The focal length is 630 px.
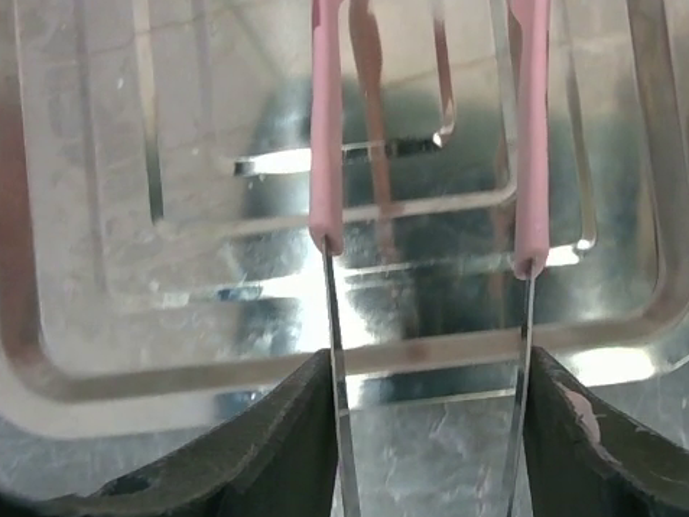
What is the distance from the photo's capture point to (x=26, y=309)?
9.38 inches

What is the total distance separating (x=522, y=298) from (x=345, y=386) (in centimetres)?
6.8

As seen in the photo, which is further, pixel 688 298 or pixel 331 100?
pixel 688 298

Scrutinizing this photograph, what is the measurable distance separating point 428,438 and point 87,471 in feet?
0.397

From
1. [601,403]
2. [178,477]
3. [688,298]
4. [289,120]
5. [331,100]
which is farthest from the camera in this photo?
[289,120]

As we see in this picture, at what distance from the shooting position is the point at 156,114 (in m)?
0.239

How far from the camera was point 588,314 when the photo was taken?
0.203 m

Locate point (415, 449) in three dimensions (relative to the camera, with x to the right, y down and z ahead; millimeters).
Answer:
(25, 66, 211)

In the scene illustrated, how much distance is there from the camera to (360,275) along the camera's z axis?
21.9cm

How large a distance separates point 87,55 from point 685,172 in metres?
0.217

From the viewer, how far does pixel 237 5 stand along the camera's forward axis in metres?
0.237

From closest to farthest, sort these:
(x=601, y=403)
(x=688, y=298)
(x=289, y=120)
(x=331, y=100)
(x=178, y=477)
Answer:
(x=178, y=477) → (x=601, y=403) → (x=331, y=100) → (x=688, y=298) → (x=289, y=120)

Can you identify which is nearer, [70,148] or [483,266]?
[483,266]

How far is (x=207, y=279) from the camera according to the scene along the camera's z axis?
22.9 centimetres

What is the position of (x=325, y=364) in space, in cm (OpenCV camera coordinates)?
(-0.4, 2.3, 13.5)

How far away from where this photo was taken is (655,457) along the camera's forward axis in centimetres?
7.9

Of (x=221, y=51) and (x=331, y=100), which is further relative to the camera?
(x=221, y=51)

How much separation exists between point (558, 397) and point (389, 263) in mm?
117

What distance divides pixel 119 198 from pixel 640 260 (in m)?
0.185

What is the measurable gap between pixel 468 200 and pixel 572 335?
2.32 inches

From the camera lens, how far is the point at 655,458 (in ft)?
0.258

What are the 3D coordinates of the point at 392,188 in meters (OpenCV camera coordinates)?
(0.017, -0.024, 0.220)

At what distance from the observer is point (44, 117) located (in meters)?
0.246
